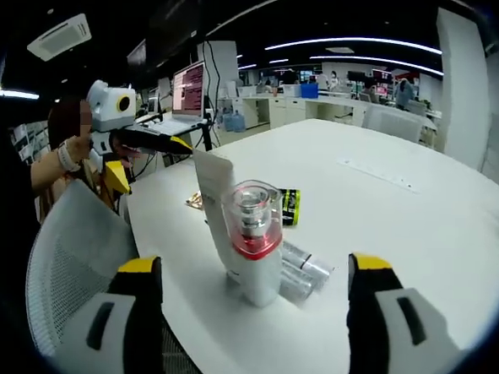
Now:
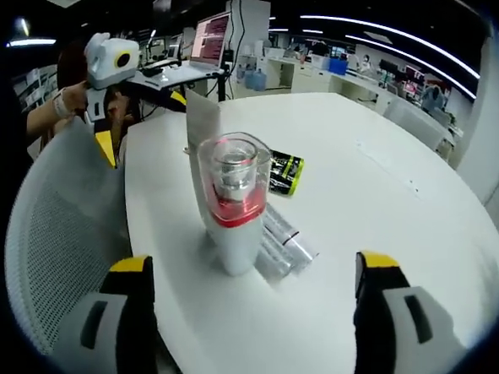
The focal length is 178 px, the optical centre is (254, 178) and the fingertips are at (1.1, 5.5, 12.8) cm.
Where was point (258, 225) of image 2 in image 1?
[278, 255]
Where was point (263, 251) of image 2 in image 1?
[285, 278]
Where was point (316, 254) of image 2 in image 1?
[332, 269]
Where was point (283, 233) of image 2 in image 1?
[298, 259]
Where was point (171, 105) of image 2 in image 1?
[172, 149]
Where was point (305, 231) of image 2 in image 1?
[316, 253]
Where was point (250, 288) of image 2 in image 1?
[278, 313]
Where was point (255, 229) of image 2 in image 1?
[275, 259]
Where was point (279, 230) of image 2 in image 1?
[294, 257]
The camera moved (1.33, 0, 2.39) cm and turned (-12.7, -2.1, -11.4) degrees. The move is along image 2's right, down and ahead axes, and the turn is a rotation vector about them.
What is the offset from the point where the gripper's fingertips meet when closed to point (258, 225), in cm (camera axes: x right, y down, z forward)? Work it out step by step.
Match in image 1: (278, 255)
Lens distortion: small
Corrected for the turn = (278, 255) rotated by (12.7, 2.1, 11.4) degrees = (272, 216)
Disparity in x = 272 - 258 = 14 px
Pixels from centre = 272 - 254 = 18 px
Depth = (focal length × move right - pixels from centre × move ahead) / disparity = (178 × 1.33 - 18 × 2.39) / 14 = (236.74 - 43.02) / 14 = 193.72 / 14 = 13.8 cm
Right of the camera = (x - centre x) × depth / focal length = (258 - 254) × 13.8 / 178 = 0.3 cm
Down from the camera = (y - centre y) × depth / focal length = (225 - 178) × 13.8 / 178 = 3.6 cm
Offset = (right, down, depth) - fingertips = (0.3, 3.6, 13.8) - (1.1, 5.5, 12.8) = (-0.8, -1.9, 1.0) cm
If I closed now, would that point be between the fingertips? maybe
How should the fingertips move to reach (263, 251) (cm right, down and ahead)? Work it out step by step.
Match in image 1: (285, 278)
Lens distortion: too large to triangulate
Estimated depth ≈ 19.3 cm
Right of the camera ≈ 1.1 cm
Down from the camera ≈ 8.4 cm
Offset = (right, down, depth) - fingertips = (1.1, 8.4, 19.3) - (1.1, 5.5, 12.8) = (0.0, 2.9, 6.5) cm
If I closed now, would that point be between the fingertips? no
